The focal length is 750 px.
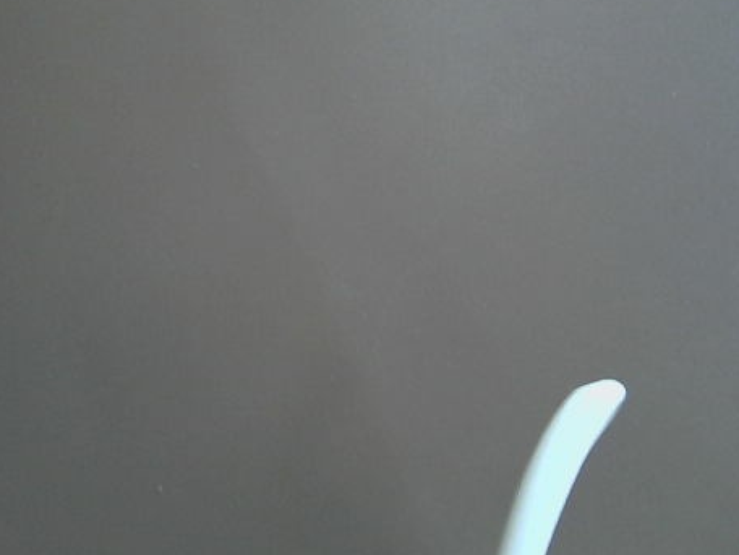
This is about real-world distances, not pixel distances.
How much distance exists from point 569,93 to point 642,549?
174 mm

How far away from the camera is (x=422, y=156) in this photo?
0.986 ft

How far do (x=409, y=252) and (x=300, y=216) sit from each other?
1.82 inches

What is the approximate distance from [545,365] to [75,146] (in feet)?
0.702

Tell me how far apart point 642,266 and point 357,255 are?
4.25 inches

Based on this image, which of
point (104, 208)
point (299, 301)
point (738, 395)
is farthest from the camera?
point (104, 208)

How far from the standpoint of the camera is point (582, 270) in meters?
0.278

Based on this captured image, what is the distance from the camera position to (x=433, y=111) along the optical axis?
1.003 ft

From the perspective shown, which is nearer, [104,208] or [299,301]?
[299,301]

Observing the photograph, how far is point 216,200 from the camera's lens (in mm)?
308

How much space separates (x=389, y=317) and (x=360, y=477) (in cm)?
6.0

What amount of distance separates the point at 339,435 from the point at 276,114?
13.5cm

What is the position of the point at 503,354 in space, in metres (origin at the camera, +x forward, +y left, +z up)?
(0.273, -0.049, -0.028)

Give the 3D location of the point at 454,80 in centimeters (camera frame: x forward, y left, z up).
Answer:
(30.8, -3.5, 8.1)

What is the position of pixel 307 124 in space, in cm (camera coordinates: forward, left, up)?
(31.2, 2.6, 6.3)

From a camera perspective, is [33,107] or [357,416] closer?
[357,416]

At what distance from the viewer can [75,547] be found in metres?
0.275

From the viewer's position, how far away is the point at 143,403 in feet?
0.941

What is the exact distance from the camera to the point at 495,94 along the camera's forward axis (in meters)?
0.304

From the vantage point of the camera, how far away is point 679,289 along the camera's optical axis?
0.270 meters

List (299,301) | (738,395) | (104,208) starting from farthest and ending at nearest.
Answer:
1. (104,208)
2. (299,301)
3. (738,395)

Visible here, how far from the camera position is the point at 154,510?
27.5 centimetres
